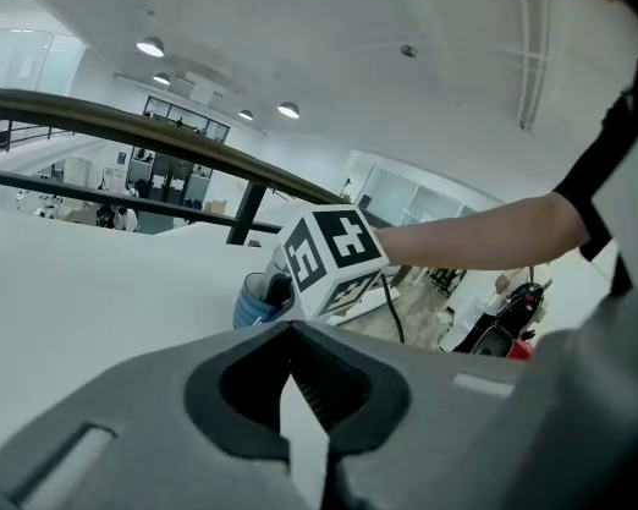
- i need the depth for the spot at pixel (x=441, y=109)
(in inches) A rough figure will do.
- 104 inches
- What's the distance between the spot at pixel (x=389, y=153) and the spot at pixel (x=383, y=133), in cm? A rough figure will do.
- 47 centimetres
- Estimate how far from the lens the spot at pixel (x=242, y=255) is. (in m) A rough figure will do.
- 0.51 metres
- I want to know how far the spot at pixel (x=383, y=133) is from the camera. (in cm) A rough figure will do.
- 349 centimetres
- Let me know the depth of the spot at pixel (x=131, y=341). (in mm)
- 167 millimetres
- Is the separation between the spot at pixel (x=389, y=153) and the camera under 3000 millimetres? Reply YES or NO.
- NO
